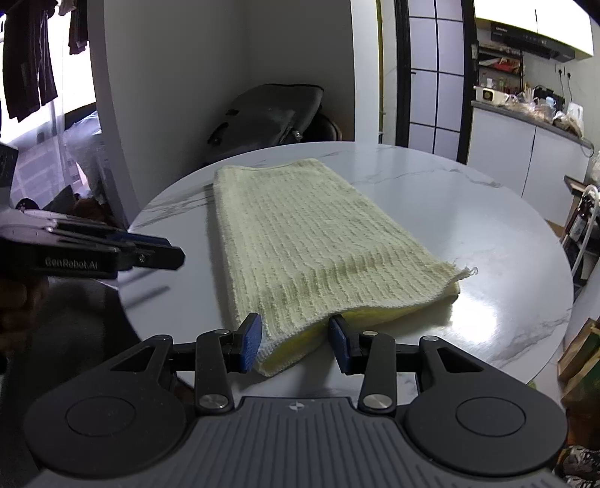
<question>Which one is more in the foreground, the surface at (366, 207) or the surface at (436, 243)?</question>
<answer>The surface at (436, 243).</answer>
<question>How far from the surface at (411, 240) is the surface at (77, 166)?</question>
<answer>~87.7 inches.</answer>
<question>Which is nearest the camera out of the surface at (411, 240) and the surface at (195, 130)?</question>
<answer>The surface at (411, 240).</answer>
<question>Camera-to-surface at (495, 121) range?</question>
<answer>~54.4 inches.</answer>
